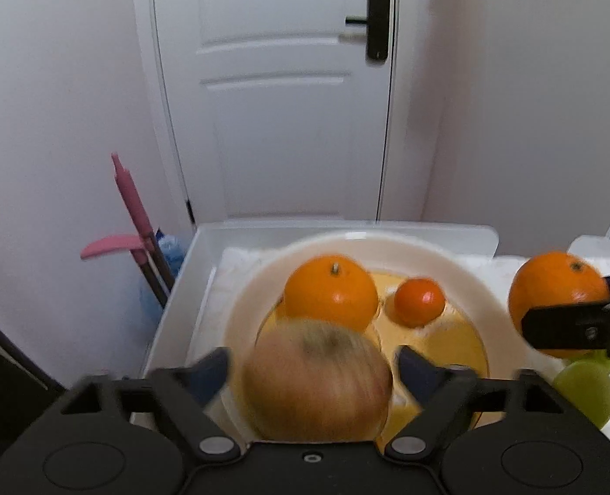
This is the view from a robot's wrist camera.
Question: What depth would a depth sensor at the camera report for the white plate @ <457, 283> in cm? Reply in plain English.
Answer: The white plate @ <457, 283> lies at roughly 23.4 cm from the camera.

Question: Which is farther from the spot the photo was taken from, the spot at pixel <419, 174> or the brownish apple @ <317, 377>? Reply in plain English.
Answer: Between the spot at pixel <419, 174> and the brownish apple @ <317, 377>, the one lying at greater depth is the spot at pixel <419, 174>.

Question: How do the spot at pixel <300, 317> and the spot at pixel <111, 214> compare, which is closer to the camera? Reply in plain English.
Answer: For the spot at pixel <300, 317> versus the spot at pixel <111, 214>, closer to the camera is the spot at pixel <300, 317>.

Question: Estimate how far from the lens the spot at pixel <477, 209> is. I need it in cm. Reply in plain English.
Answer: Looking through the camera, the spot at pixel <477, 209> is about 82.5 cm away.

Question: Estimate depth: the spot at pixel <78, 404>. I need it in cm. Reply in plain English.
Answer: The spot at pixel <78, 404> has a depth from the camera of 6.9 cm.

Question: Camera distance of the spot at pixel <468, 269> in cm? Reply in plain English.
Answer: Measured from the camera, the spot at pixel <468, 269> is 22.9 cm away.

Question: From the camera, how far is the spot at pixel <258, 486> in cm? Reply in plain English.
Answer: Measured from the camera, the spot at pixel <258, 486> is 4.6 cm away.

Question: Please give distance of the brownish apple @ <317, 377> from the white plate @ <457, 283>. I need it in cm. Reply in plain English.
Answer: Measured point to point, the brownish apple @ <317, 377> and the white plate @ <457, 283> are 16.5 cm apart.

